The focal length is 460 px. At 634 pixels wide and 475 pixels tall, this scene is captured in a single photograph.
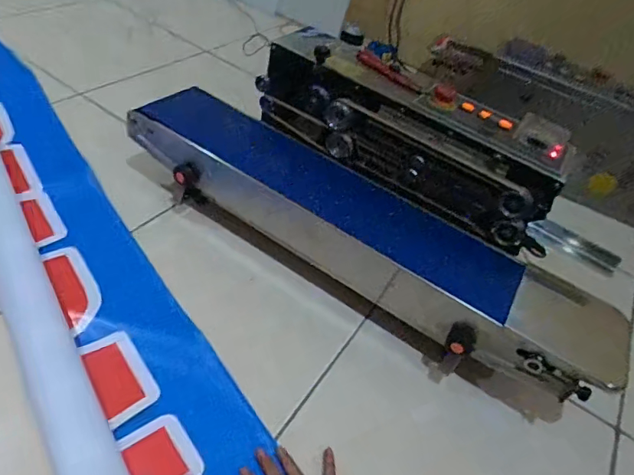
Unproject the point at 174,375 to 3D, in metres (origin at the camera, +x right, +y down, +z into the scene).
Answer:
(-0.188, 0.182, 0.615)

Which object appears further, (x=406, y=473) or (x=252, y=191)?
(x=252, y=191)

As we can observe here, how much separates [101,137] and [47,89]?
0.186 meters

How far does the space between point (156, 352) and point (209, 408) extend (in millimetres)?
110

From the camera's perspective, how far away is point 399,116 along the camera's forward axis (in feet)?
2.495

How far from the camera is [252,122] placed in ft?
2.829

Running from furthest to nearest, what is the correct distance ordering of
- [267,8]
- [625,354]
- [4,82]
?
[267,8] > [4,82] > [625,354]

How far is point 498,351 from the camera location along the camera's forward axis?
0.617 meters

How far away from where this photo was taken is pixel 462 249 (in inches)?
27.24

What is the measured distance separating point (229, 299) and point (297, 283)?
116 millimetres

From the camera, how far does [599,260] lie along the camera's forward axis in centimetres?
65.9

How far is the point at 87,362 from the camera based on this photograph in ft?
1.986

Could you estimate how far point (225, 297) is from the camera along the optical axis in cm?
77.1

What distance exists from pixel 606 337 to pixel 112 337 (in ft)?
2.444

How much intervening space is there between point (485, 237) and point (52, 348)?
0.626m

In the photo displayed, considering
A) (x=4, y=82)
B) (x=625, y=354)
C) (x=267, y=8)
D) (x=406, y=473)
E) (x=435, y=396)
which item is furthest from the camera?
(x=267, y=8)

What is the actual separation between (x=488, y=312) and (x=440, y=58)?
3.152ft

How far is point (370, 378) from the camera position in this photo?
640mm

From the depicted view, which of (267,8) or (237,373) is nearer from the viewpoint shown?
(237,373)

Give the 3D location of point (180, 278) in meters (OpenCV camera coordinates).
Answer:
(-0.236, 0.071, 0.803)

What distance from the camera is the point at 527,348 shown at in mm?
583

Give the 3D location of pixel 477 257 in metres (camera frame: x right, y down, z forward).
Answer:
(0.232, 0.028, 0.672)
